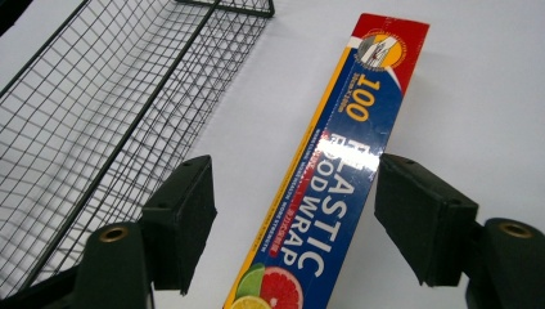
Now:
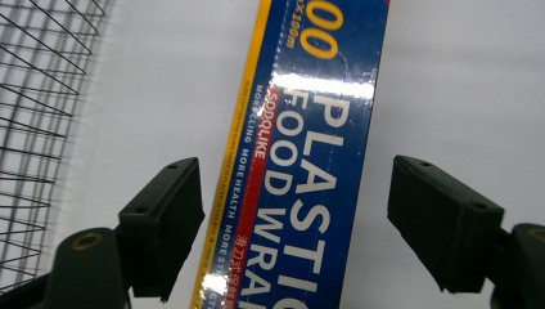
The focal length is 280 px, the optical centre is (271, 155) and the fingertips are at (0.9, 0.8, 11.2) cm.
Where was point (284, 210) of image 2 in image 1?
[319, 200]
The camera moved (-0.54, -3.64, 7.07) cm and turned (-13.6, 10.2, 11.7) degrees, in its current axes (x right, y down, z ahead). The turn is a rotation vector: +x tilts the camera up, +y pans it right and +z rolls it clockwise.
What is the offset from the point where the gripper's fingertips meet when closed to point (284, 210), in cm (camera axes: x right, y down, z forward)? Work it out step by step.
Match in image 1: (319, 200)
Lens distortion: small
Without the rotation = (319, 200) rotated by (13.6, -10.2, -11.7) degrees = (270, 128)
Disparity in y = 128 - 210 = -82 px
Pixels from centre = 128 - 155 = -27 px
Depth = (focal length * move down - pixels from centre * move ahead) / disparity = (280 * (-3.64) - (-27) * 7.07) / (-82) = (-1019.2 - (-190.89)) / (-82) = -828.31 / (-82) = 10.1 cm
Right of the camera = (x - centre x) * depth / focal length = (284 - 271) * 10.1 / 280 = 0.5 cm
Down from the camera = (y - centre y) * depth / focal length = (210 - 155) * 10.1 / 280 = 2.0 cm
From the fingertips = (right, down, depth) - fingertips = (0.5, 2.0, 10.1) - (0.9, 0.8, 11.2) = (-0.4, 1.2, -1.1) cm
Between the fingers? yes
